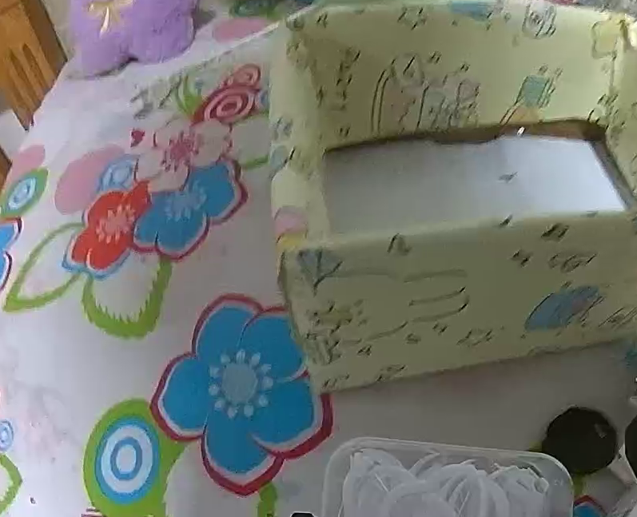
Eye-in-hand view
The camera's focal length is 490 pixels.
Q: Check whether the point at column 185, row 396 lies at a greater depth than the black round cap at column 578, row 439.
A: yes
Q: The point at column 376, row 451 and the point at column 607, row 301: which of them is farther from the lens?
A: the point at column 607, row 301
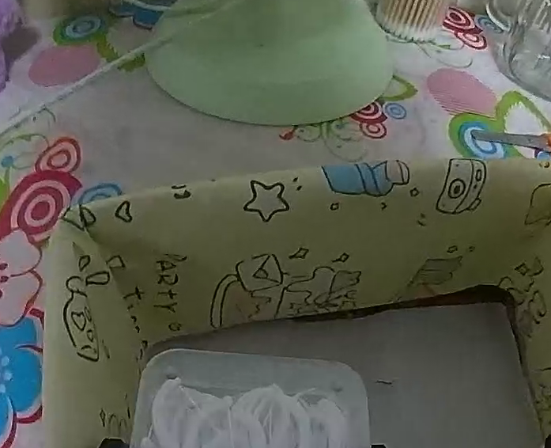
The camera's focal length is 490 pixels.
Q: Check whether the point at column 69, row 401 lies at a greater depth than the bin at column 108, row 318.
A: no
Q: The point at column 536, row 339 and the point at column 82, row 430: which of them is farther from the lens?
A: the point at column 536, row 339
